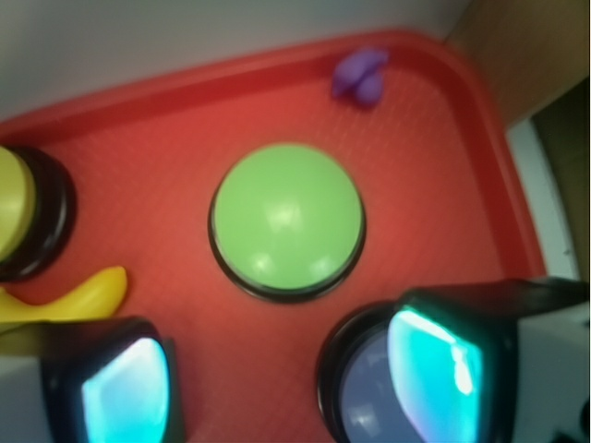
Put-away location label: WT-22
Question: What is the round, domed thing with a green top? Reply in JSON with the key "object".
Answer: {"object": "button"}

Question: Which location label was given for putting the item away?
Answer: The location label given is WT-22.

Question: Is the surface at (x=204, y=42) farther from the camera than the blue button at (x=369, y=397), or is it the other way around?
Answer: the surface at (x=204, y=42)

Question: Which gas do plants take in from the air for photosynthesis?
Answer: Carbon dioxide

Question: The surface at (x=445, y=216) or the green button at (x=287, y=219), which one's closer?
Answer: the green button at (x=287, y=219)

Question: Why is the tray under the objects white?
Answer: The tray isn't white; it is red.

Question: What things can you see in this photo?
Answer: A red tray holds several round buttons with black bases, a small purple object and a curved yellow object, with the gripper's fingers at the bottom edge.

